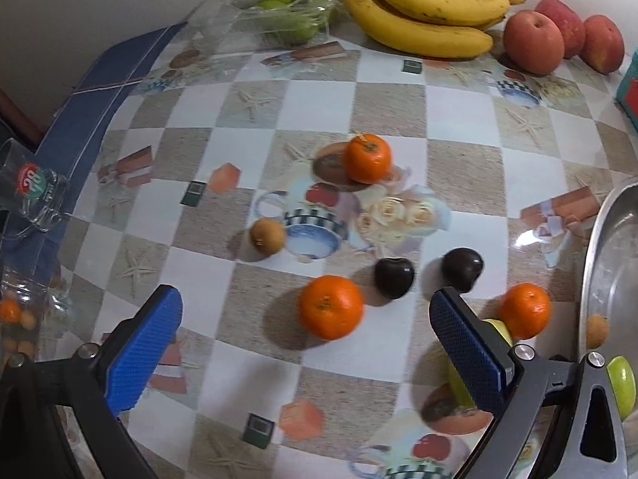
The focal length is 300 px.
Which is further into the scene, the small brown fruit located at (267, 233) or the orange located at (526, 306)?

the small brown fruit

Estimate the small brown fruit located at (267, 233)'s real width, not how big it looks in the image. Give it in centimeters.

2.6 cm

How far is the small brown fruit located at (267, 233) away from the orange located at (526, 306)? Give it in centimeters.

17.6 cm

